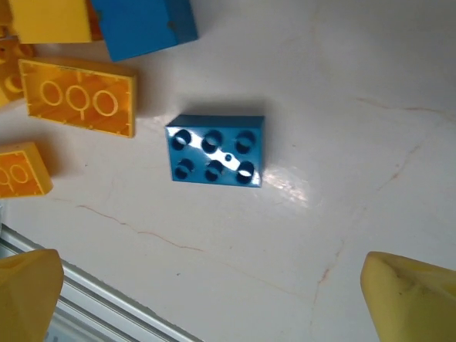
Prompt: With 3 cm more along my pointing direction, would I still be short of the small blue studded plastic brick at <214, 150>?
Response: Yes.

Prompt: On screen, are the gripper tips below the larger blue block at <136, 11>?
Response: Yes.

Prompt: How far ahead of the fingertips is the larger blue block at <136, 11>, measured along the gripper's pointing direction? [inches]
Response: Approximately 2.5 in.

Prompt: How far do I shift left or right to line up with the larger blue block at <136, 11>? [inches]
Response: 1.2 in to the left, more or less.

